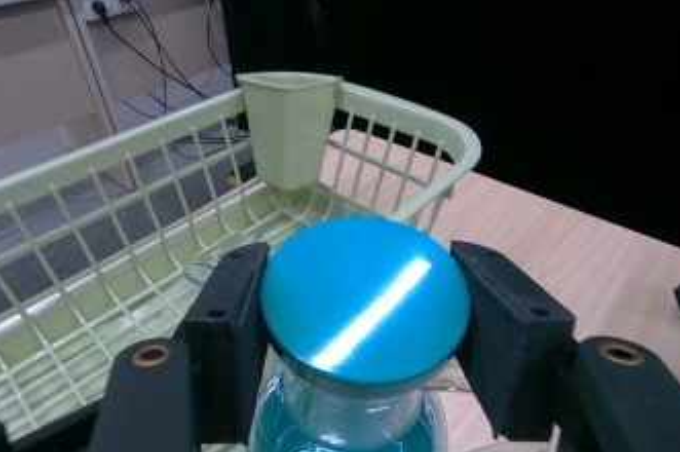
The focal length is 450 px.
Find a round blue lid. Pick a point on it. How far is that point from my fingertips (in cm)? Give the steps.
Where the fingertips would meet: pixel (362, 274), depth: about 11.4 cm
Round blue lid: pixel (364, 292), depth: about 8.2 cm
Forward = object depth - fingertip depth = 8.2 - 11.4 = -3.2 cm
Right of the fingertips: about -0.2 cm
Down from the fingertips: about 0.1 cm
Distance = sqrt(forward^2 + right^2 + down^2) = sqrt((-3.2)^2 + (-0.2)^2 + 0.1^2) = 3.2 cm
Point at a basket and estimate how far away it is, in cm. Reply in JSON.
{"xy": [11, 346], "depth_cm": 33.3}
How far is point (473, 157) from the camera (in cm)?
30.2
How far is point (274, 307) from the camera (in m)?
0.080
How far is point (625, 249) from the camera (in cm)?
45.4
